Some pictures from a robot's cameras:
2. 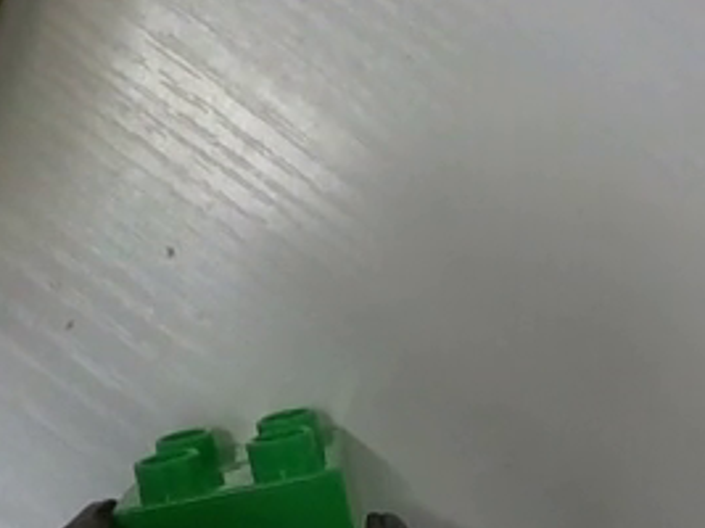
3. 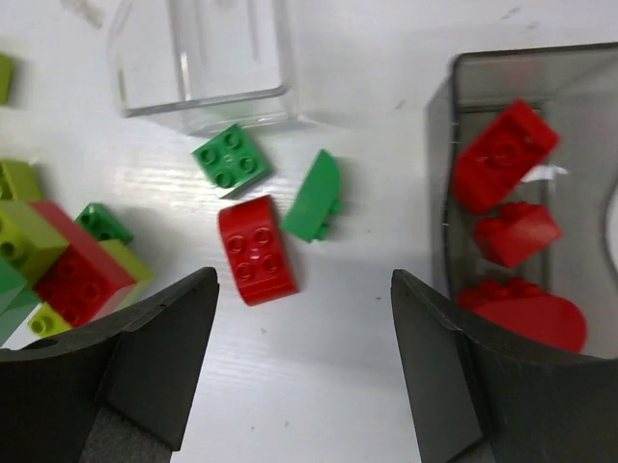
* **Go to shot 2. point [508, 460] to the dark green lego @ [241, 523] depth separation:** 0.029 m.
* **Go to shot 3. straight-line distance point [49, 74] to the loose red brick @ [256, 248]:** 0.175 m.
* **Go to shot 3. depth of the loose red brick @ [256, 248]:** 0.215 m.
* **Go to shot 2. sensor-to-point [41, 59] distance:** 0.160 m.
